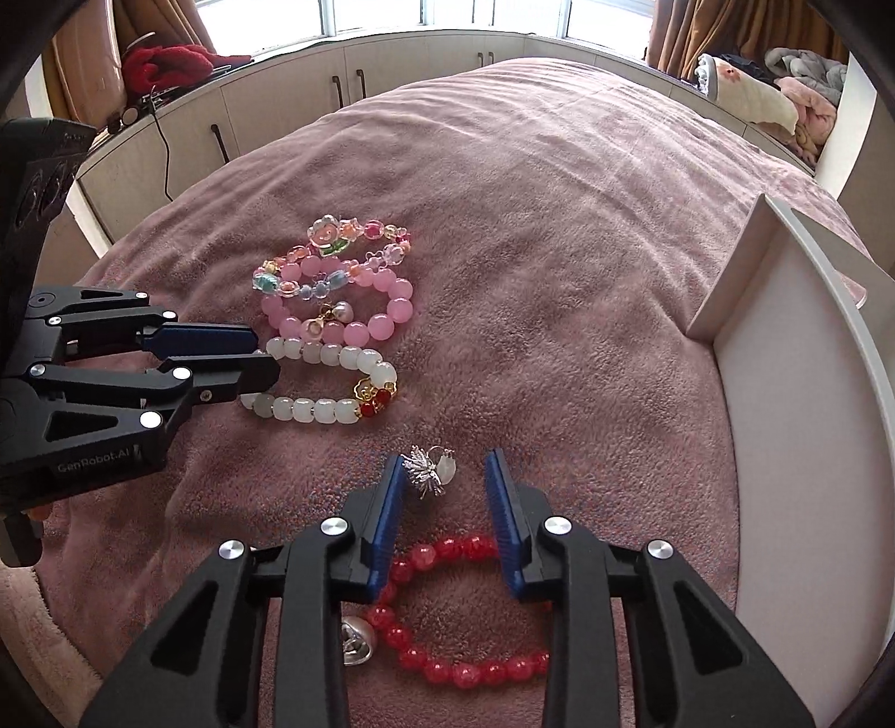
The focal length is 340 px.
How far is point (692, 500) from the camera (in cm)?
10.9
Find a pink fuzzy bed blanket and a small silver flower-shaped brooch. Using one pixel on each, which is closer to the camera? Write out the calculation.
Pink fuzzy bed blanket: at (573, 210), depth ≈ 19.0 cm
Small silver flower-shaped brooch: at (430, 476), depth ≈ 11.9 cm
Compare the depths: 11.9 < 19.0
Answer: small silver flower-shaped brooch
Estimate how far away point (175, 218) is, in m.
0.198
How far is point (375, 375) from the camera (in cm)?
13.7
